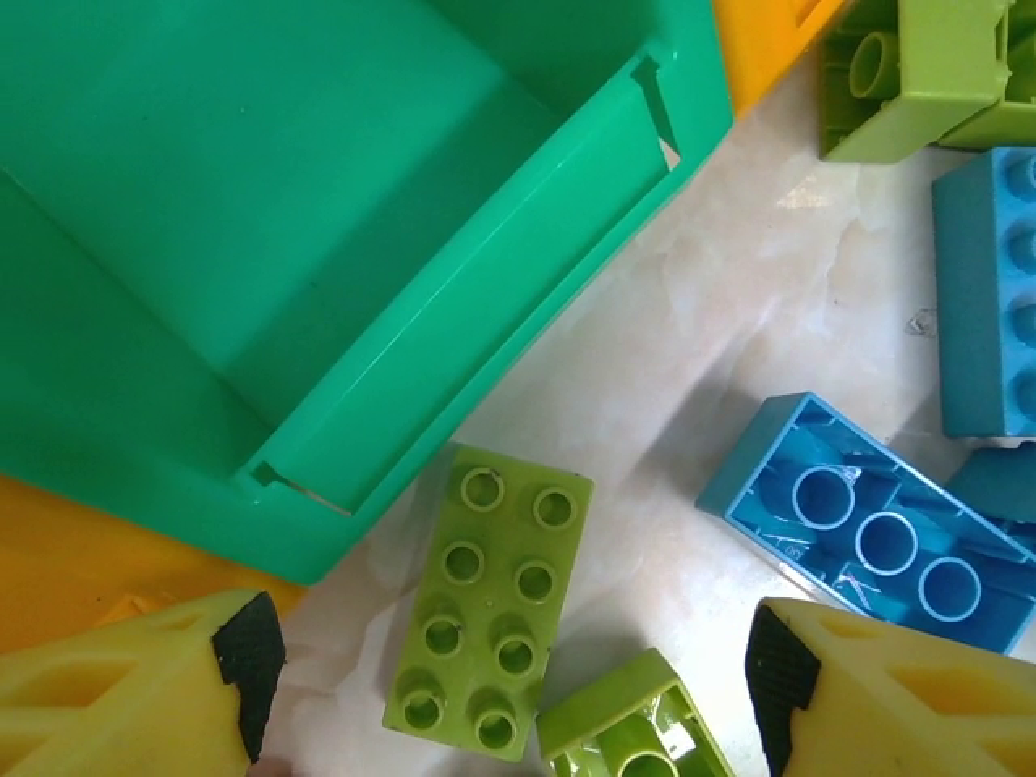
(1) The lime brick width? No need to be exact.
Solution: It measures about 31 millimetres.
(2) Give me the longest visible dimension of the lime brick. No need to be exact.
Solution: It comes to about 63 millimetres.
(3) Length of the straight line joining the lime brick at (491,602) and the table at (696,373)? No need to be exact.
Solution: Roughly 72 millimetres in a straight line.
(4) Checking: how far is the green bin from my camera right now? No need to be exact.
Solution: Its depth is about 112 millimetres.
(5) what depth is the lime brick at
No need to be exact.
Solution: It's 138 millimetres away.
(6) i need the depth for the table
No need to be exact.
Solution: It's about 153 millimetres away.
